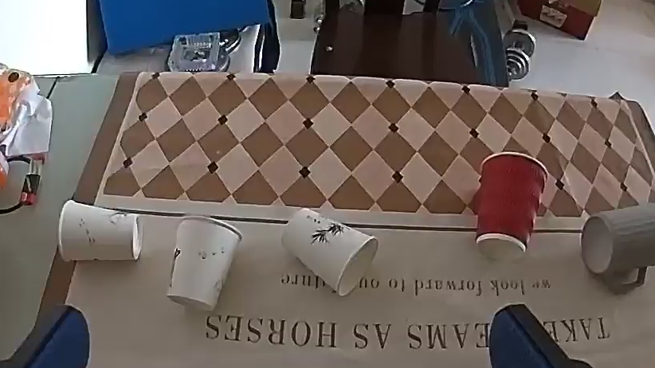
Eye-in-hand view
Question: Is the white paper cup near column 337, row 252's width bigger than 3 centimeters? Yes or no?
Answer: yes

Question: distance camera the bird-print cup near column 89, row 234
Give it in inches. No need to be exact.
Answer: 21 inches

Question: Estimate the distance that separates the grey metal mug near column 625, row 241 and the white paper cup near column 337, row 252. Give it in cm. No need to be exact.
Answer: 36 centimeters

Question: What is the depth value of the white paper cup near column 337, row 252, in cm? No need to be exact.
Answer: 51 centimeters

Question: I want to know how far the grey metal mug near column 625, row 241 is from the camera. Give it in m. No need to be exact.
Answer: 0.49 meters

